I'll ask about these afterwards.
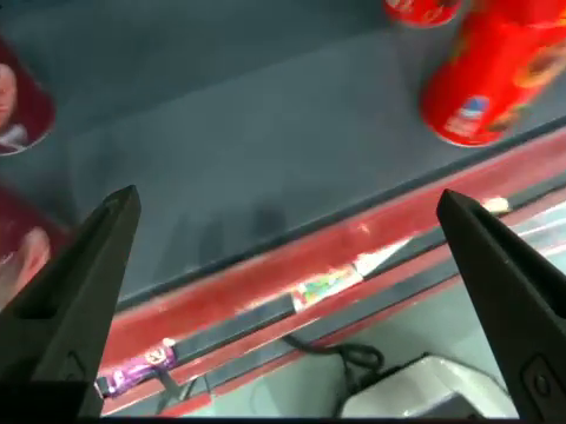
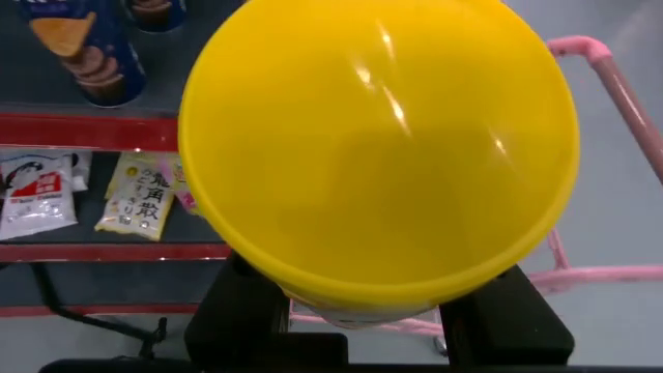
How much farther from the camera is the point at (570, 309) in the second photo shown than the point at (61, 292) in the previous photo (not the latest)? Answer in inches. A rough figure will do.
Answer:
48 inches
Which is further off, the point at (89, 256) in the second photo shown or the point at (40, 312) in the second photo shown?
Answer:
the point at (40, 312) in the second photo shown
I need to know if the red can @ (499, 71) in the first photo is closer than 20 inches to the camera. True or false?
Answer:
true
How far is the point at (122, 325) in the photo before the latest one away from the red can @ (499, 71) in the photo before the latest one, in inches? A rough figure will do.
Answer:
about 11 inches
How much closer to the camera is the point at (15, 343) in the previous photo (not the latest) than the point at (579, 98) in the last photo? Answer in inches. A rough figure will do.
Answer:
71 inches
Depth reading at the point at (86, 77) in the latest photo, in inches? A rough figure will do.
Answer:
about 12 inches
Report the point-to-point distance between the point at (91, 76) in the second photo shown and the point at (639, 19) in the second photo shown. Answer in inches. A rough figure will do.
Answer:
about 132 inches
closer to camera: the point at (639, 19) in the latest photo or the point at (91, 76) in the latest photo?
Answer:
the point at (91, 76) in the latest photo
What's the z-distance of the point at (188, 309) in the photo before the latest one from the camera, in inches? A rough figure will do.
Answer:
about 10 inches
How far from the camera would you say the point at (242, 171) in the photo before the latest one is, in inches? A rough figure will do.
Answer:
about 11 inches
